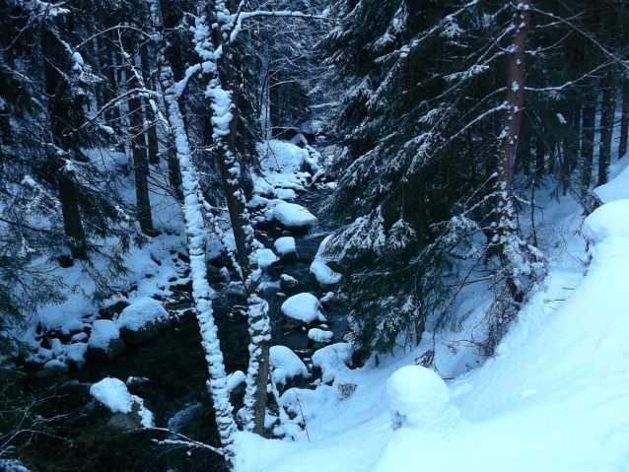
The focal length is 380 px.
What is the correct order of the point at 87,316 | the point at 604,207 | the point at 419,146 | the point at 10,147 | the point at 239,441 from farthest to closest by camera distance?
1. the point at 87,316
2. the point at 10,147
3. the point at 419,146
4. the point at 239,441
5. the point at 604,207

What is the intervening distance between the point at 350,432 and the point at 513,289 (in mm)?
3253

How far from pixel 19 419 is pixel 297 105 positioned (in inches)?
280

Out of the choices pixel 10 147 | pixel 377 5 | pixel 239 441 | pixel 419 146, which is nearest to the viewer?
pixel 239 441

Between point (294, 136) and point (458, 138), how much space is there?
1061 inches

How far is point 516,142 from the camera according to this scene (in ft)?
18.0

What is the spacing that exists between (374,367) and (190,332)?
578 centimetres

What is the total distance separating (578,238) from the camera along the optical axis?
23.0ft

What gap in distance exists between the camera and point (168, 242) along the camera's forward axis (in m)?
15.6

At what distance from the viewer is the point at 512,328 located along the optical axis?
5324 millimetres

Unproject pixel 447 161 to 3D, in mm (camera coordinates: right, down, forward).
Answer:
(2212, -1250, 6371)

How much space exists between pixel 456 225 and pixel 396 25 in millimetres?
4106

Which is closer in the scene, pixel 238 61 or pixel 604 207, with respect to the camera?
pixel 604 207

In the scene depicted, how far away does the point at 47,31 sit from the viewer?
966cm

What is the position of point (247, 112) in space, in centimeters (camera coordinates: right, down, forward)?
(-122, -226, 701)

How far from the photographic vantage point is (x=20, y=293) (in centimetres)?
925

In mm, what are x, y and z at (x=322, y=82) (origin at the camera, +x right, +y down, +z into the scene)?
(249, -4565, 11336)

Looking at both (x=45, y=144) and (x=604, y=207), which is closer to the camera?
(x=604, y=207)

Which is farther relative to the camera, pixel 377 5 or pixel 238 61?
pixel 377 5

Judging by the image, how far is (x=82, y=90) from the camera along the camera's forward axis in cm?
970

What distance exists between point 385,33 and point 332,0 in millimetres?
2687

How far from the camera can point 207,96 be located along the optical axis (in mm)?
4855

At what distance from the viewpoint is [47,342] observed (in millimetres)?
10406
